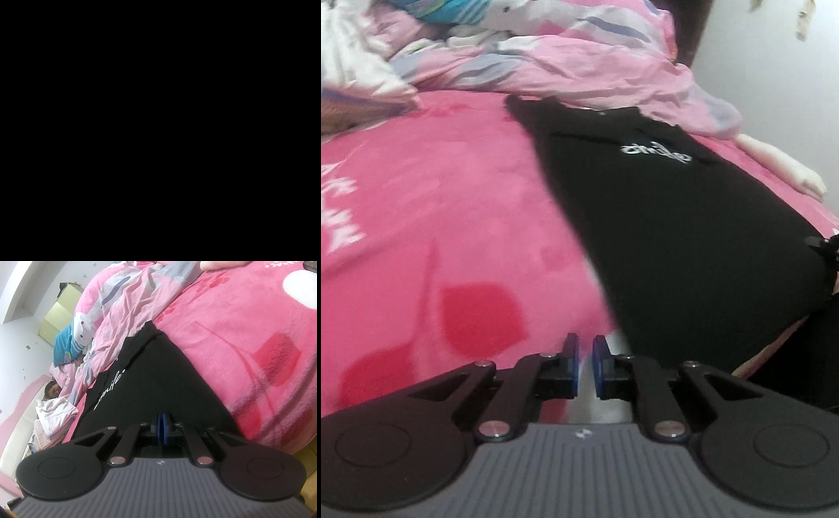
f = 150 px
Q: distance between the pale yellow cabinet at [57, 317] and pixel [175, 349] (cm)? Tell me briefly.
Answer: Roughly 250.2cm in a straight line.
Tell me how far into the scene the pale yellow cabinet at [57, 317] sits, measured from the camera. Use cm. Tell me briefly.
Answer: I'd say 177.4cm.
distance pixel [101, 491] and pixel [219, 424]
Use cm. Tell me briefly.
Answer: Best guess: 9.3cm.
